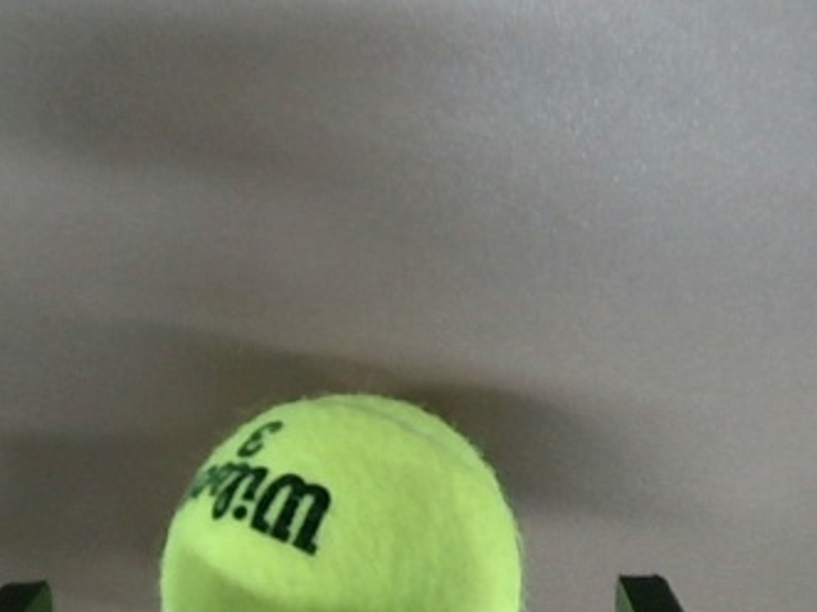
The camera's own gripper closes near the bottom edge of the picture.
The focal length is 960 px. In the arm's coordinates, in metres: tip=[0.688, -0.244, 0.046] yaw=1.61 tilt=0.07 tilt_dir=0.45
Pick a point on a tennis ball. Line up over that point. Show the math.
Tennis ball: pixel (341, 549)
Going straight down, the gripper lands at: (338, 603)
Offset right in the picture ≈ 0.002 m
Offset up in the picture ≈ 0.013 m
Picture right, in the arm's axes = (cos(yaw), sin(yaw)) = (cos(1.61), sin(1.61)) = (-0.039, 0.999)
Picture up, in the arm's axes = (-sin(yaw), cos(yaw)) = (-0.999, -0.039)
Move = offset right × picture right + offset up × picture up = 0.002 × (-0.039, 0.999) + 0.013 × (-0.999, -0.039) = (-0.013, 0.001) m
Goal = tip + move = (0.688, -0.244) + (-0.013, 0.001) = (0.675, -0.243) m
Length of the move = √((-0.013)² + 0.001²) = 0.013 m
Lined up before moving (within 0.02 m)? 0.013 < 0.02, so yes
